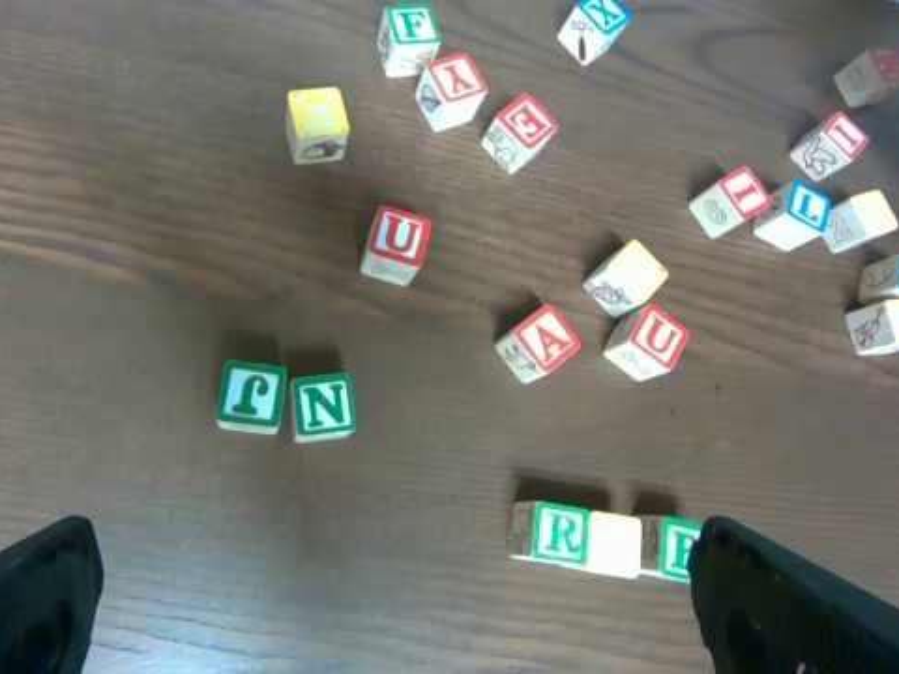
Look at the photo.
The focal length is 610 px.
Operator: Ignoring left and right, is the skewed yellow cube seen at [317, 118] up or down from the red-lettered cube seen at [542, 343] in the picture?
Robot: Up
Operator: Taking the red-lettered cube seen at [542, 343] as the fixed target, in which direction, right or left, must the skewed yellow cube seen at [317, 118] travel within the frame?
Robot: Right
Operator: So the gripper opens to 0.7 in. Is the skewed yellow cube seen at [317, 118] narrow enough for it? True or false?
Robot: False
Operator: Is the red-lettered cube seen at [542, 343] less wide than 3 in? True or false?
Robot: True
